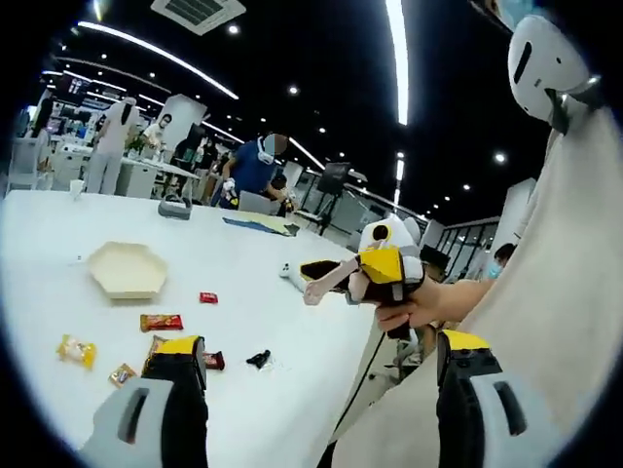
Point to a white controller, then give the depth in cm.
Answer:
[292,276], 71.5 cm

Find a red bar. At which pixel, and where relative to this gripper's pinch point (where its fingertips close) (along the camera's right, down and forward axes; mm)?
[161,322], offset (-266, 89, 132)

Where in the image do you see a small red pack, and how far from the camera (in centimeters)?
[208, 297], 39.9 centimeters

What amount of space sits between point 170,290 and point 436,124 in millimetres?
3247

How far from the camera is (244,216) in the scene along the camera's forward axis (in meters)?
1.39

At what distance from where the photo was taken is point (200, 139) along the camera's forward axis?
3117 millimetres

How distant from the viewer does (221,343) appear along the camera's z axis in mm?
310

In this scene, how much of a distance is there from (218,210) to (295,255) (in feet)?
2.19

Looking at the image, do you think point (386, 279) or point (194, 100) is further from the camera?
point (194, 100)

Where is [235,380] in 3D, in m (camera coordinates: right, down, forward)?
(-0.128, 0.217, 0.247)

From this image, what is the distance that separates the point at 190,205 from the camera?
83.1cm

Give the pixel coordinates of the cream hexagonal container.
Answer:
(128, 270)

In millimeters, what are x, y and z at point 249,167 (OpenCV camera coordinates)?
(-557, -603, 1552)

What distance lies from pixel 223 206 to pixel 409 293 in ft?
5.32

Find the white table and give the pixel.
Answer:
(58,235)

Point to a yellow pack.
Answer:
(76, 351)

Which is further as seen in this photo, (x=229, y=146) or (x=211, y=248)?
(x=229, y=146)

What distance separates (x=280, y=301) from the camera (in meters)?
0.56

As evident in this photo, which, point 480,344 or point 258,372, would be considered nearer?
point 480,344

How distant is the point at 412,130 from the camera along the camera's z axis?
271.4cm

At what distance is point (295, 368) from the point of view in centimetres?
33.4

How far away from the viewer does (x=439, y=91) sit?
155.4cm

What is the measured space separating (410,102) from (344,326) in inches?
98.80
